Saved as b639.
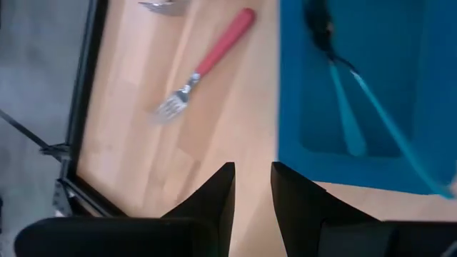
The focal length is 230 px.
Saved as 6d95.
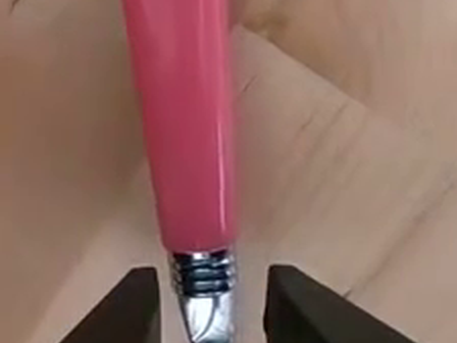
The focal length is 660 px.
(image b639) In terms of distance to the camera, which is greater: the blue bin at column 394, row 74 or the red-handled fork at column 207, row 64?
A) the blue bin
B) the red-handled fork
B

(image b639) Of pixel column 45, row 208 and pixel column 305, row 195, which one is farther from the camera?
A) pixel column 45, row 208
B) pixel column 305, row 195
A

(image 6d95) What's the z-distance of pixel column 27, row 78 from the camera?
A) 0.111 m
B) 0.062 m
A

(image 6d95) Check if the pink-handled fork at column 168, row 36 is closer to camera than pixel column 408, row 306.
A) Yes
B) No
A

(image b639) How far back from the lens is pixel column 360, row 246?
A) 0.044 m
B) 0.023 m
A

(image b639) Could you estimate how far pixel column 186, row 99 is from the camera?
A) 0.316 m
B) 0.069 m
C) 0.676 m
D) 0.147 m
A

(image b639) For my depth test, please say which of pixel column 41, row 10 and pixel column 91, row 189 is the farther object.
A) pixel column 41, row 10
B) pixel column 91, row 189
A

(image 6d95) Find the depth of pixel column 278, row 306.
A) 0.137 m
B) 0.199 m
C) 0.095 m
C

